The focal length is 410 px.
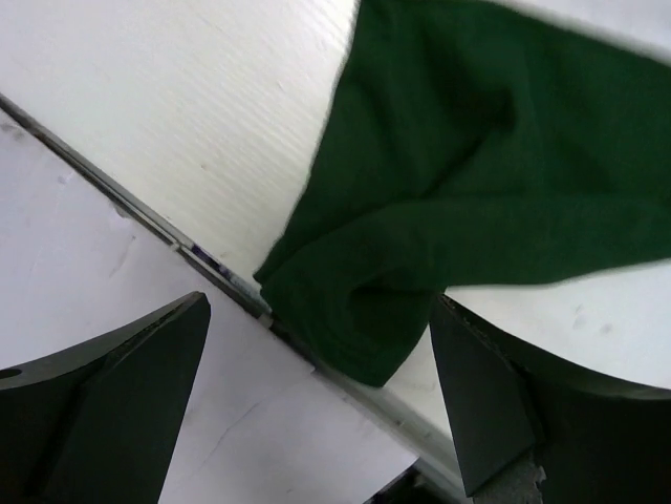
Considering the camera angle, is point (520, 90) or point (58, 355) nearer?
point (58, 355)

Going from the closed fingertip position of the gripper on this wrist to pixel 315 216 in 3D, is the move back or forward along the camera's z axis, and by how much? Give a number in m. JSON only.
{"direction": "forward", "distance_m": 0.056}

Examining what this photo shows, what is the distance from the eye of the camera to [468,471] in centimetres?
10.8

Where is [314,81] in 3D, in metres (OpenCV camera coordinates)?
(-0.010, -0.081, 0.188)

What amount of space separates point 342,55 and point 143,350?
0.492ft

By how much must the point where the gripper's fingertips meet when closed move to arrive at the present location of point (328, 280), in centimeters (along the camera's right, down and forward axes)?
(0.3, -0.5, 5.4)

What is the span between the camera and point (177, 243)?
216mm

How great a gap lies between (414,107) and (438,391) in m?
0.153

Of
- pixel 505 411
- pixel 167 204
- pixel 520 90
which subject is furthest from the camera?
pixel 167 204

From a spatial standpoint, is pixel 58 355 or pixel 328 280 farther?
pixel 328 280

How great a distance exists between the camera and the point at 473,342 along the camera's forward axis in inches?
4.11

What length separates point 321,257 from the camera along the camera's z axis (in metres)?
0.199

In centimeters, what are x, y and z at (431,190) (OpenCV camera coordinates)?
(4.6, -3.3, 19.8)

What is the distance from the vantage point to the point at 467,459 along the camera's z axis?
4.29 inches

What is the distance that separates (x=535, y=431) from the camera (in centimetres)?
7.2

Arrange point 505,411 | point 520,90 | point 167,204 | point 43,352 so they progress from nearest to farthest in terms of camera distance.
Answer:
point 505,411 → point 520,90 → point 167,204 → point 43,352

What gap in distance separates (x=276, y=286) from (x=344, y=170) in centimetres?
6.6

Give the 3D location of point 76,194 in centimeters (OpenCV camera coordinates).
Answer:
(-13.3, -3.3, 20.8)

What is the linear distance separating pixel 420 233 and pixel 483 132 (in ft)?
0.179

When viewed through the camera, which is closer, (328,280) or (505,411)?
(505,411)

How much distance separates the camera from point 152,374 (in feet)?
0.343

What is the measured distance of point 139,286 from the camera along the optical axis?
0.221 meters

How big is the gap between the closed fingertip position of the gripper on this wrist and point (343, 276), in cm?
5.4

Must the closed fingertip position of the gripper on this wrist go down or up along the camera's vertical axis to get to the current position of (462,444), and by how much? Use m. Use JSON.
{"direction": "down", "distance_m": 0.035}

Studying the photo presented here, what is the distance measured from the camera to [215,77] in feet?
0.622

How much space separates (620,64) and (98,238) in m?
0.264

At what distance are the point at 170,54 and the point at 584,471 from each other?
0.696ft
